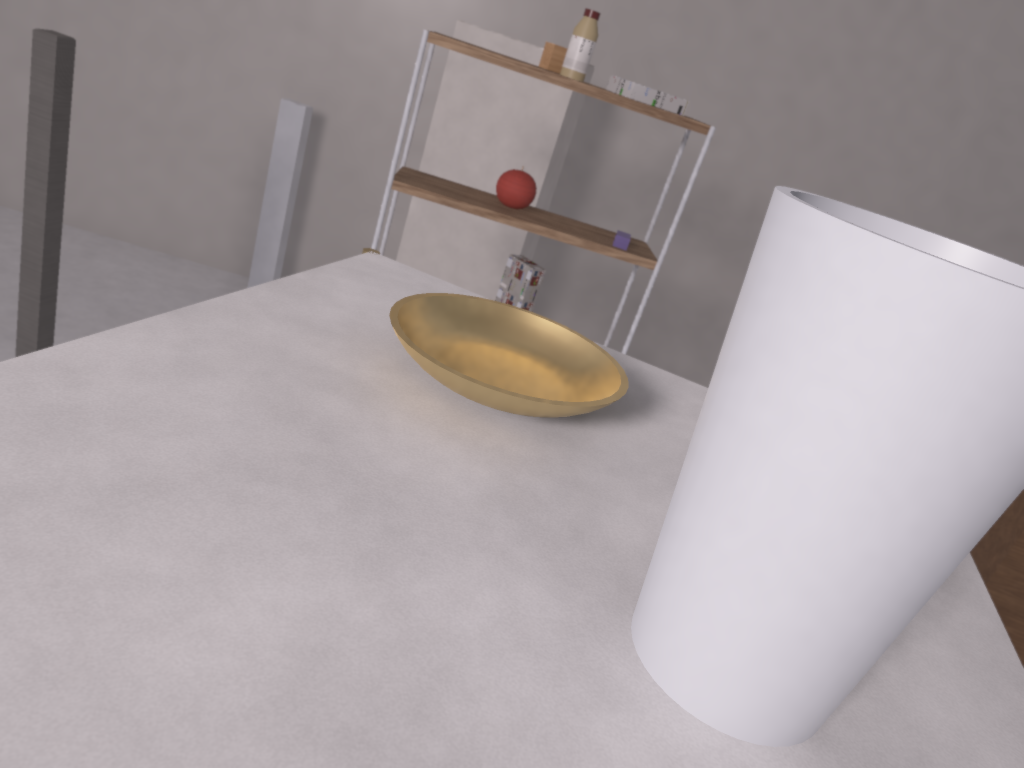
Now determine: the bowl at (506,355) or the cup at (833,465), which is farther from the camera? bowl
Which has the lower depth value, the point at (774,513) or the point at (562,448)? point at (774,513)
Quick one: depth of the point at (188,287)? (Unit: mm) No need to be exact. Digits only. 3494
